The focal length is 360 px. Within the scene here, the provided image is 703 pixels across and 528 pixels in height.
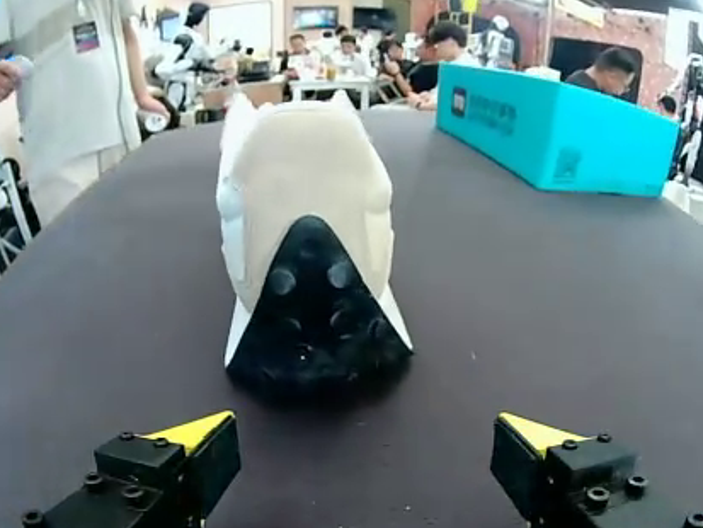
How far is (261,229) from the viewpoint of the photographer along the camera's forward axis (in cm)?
12.4

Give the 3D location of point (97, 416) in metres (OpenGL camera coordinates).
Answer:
(-0.133, -0.076, -0.139)

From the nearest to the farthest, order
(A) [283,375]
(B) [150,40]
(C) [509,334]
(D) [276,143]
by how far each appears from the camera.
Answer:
(D) [276,143], (A) [283,375], (C) [509,334], (B) [150,40]

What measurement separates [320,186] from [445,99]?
0.607 meters

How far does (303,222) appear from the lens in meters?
0.120

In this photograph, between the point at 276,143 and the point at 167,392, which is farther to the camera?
the point at 167,392

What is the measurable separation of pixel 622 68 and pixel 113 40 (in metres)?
2.074

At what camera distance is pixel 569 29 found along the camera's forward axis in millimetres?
4168

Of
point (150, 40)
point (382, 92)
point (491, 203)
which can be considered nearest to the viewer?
point (491, 203)

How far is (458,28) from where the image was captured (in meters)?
1.945

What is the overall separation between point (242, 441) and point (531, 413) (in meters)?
0.135

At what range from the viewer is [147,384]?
161 mm

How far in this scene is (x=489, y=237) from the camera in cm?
29.0

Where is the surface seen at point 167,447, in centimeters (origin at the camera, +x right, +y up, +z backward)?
(-4.8, -4.6, -7.4)

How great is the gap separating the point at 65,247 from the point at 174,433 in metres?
0.337

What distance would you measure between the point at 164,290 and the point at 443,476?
213 millimetres

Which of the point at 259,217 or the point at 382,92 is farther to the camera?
the point at 382,92

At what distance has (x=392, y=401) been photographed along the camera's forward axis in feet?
0.516

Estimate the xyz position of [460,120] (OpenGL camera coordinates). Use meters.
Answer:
(0.189, 0.257, -0.578)

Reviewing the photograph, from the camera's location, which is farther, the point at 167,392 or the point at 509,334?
the point at 509,334

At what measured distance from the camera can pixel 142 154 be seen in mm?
602

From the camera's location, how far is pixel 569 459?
0.058 metres

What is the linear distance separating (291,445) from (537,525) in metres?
0.105
